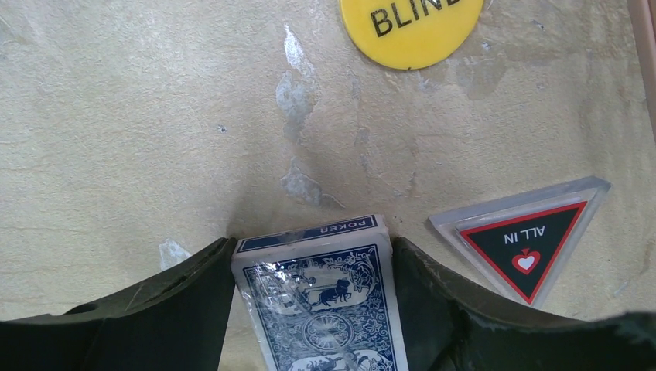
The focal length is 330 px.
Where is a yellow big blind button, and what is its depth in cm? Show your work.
Location: (410, 27)
Endpoints: (348, 35), (468, 35)
Size in pixels = 468 − 348 = 120 px
True size ≈ 4.3 cm
Depth = focal length × true size / size in pixels = 330 × 4.3 / 120 = 11.8 cm
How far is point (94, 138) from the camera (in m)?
0.136
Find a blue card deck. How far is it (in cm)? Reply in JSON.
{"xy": [325, 309], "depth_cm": 14.1}
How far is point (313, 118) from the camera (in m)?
0.132
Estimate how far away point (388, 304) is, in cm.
14.1
